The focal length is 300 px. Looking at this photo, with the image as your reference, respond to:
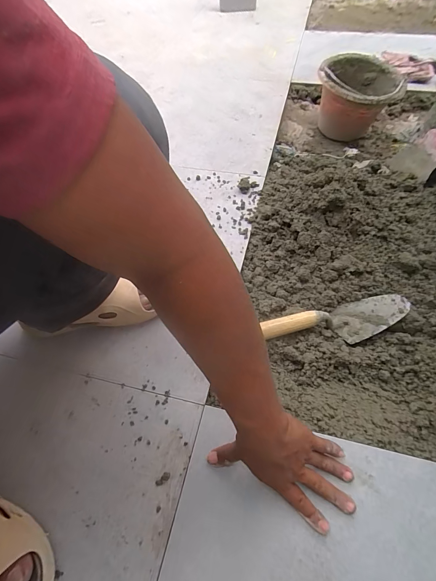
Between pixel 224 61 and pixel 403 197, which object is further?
pixel 224 61

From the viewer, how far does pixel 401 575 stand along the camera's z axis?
0.333m

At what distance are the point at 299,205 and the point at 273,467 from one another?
0.528m

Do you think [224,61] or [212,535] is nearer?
[212,535]

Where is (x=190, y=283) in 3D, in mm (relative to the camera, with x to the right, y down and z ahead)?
(-19, -4, 206)

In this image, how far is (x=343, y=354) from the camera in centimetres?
50.4

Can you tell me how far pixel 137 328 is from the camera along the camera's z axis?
1.771ft

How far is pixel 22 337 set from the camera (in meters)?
0.527

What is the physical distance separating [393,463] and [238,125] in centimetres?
93.4

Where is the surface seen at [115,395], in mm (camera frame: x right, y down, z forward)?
(-162, 165, 474)

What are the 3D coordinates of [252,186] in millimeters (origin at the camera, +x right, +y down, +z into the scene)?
(86, -259, 753)

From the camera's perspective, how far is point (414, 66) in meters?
1.100

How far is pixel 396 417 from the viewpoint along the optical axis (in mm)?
445

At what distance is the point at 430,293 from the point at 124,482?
59.6 cm

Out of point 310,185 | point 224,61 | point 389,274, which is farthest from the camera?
point 224,61

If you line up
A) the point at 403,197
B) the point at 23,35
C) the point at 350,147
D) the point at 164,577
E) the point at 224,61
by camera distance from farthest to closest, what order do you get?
1. the point at 224,61
2. the point at 350,147
3. the point at 403,197
4. the point at 164,577
5. the point at 23,35

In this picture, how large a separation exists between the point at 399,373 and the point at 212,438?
1.059 feet

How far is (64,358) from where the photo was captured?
51.3cm

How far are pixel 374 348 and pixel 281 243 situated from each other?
27.7cm

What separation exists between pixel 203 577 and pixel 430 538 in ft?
0.887

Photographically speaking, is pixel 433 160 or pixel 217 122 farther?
pixel 217 122

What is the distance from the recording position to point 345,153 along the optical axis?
0.916 metres

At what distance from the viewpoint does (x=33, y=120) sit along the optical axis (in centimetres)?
12.7
